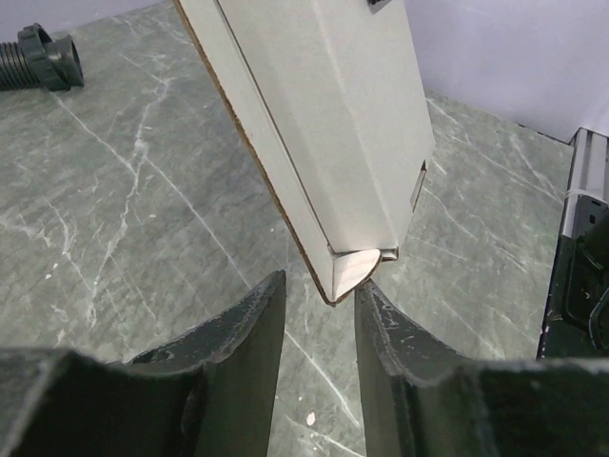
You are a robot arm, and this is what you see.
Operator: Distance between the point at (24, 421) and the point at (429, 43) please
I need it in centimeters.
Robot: about 71.1 cm
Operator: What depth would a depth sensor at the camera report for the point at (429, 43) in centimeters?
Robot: about 63.5 cm
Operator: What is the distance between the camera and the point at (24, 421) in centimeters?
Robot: about 3.2 cm
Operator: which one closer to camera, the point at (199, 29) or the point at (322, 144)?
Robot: the point at (199, 29)
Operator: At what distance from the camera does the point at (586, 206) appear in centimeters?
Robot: about 45.1 cm
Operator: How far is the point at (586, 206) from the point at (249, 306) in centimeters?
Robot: about 48.7 cm
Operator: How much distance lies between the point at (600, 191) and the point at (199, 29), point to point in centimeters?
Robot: about 56.1 cm
